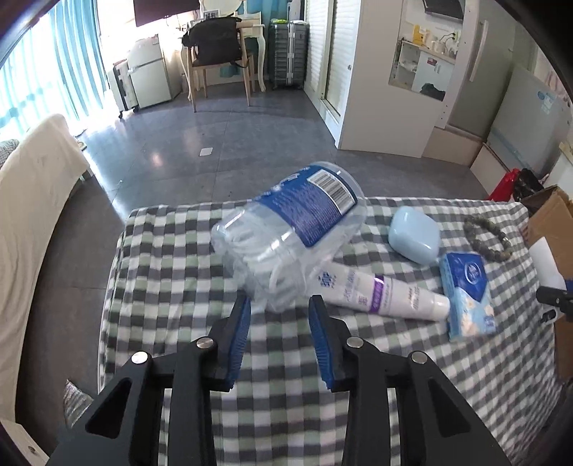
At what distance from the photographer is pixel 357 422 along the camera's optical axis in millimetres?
41

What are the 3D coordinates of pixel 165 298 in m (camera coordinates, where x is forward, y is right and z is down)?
(0.145, -0.084, 0.039)

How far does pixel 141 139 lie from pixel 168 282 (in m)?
1.722

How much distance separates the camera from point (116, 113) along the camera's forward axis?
5.749ft

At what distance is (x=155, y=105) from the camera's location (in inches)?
68.44

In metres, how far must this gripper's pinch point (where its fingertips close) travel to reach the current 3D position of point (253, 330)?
0.027

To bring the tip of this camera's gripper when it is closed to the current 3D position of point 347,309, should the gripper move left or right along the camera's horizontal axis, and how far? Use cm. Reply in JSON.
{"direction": "right", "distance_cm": 4.8}

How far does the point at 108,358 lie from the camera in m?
0.106

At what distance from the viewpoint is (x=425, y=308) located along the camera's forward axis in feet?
0.422

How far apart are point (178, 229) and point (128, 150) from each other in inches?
64.41

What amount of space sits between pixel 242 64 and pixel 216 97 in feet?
1.990

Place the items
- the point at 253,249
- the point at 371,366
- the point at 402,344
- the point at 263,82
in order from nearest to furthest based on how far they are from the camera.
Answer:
the point at 371,366
the point at 253,249
the point at 402,344
the point at 263,82

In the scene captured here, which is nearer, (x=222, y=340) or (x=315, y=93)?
(x=222, y=340)

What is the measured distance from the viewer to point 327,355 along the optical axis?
2.84 inches

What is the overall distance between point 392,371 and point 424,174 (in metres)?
1.417

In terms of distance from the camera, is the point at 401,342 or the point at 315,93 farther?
the point at 315,93

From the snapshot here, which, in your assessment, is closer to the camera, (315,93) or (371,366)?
(371,366)

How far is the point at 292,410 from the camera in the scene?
0.108 m

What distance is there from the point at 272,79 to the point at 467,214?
2.176m

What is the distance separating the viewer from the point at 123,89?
4.735 feet

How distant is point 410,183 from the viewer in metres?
1.017

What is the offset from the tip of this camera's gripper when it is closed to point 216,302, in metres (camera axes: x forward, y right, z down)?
(0.017, -0.043, 0.005)

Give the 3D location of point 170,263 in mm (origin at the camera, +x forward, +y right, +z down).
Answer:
(158, -85, 14)

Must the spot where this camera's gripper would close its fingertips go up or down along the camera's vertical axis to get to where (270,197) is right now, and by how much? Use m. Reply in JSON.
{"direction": "up", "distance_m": 0.061}

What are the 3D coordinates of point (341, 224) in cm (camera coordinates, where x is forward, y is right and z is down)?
(12.1, 3.5, -1.2)

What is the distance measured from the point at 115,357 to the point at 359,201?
197mm

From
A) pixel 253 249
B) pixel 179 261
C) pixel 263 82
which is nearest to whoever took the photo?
pixel 253 249
